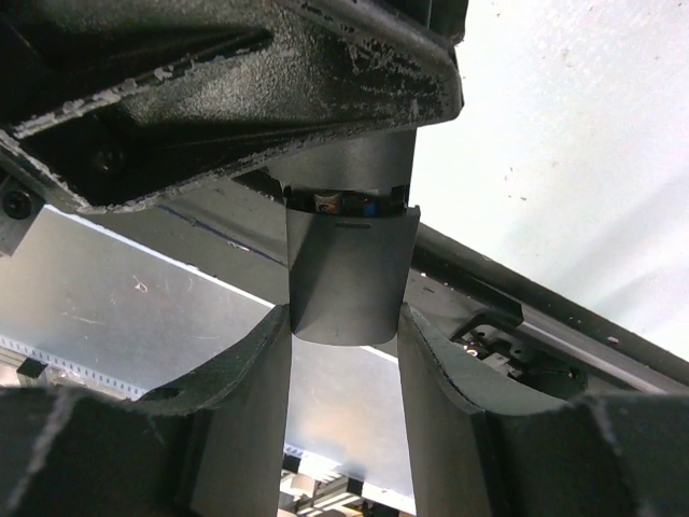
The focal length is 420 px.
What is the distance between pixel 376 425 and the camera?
57.6 centimetres

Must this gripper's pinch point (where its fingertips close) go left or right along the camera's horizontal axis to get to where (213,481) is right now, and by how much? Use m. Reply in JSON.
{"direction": "left", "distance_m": 0.019}

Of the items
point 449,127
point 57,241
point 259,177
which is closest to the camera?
point 449,127

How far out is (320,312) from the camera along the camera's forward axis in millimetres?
138

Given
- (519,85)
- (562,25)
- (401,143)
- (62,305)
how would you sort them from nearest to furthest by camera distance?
(401,143)
(562,25)
(519,85)
(62,305)

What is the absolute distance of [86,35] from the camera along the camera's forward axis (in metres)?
0.070

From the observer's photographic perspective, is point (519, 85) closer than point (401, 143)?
No

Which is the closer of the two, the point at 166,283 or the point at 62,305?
the point at 166,283

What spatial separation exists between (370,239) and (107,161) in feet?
0.225

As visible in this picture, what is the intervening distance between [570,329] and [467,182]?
0.193 m

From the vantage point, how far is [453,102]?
3.00 inches

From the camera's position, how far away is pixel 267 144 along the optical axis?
0.080 meters

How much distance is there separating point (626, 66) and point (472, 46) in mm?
77

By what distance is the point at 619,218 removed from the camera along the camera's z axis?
27.4 centimetres

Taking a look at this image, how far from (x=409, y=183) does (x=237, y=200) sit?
0.753ft

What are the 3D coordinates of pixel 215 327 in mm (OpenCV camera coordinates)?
(-147, 73, 464)

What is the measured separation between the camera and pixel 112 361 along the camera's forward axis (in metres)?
0.589

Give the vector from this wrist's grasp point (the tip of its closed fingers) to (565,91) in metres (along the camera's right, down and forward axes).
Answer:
(0.118, -0.109, 0.075)

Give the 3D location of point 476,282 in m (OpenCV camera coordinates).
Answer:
(0.107, 0.018, 0.355)

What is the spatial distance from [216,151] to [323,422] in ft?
1.920

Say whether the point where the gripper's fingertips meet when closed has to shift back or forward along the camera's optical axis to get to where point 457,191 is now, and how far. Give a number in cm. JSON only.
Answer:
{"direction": "forward", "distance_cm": 13.5}

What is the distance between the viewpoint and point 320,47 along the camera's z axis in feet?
0.231

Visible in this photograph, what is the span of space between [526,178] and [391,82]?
8.70 inches

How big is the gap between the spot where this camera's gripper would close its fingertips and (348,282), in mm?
22

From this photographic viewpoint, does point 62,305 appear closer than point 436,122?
No

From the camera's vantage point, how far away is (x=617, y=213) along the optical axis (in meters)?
0.271

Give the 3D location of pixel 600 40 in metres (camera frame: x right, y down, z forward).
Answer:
(0.123, -0.108, 0.204)
